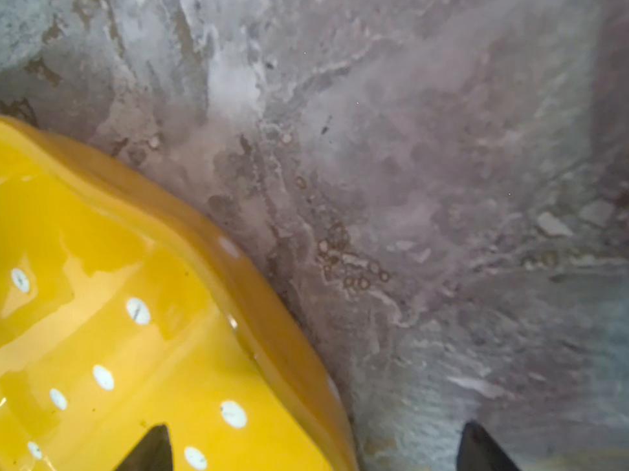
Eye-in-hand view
What's the z-distance of the surface at (x=367, y=267) from the camera? Answer: 9.8 cm
Checking: how far is the surface at (x=382, y=126) from the surface at (x=512, y=263)? Answer: 3.5 cm
What's the camera's distance to the surface at (x=110, y=418)? Answer: 14.8 cm
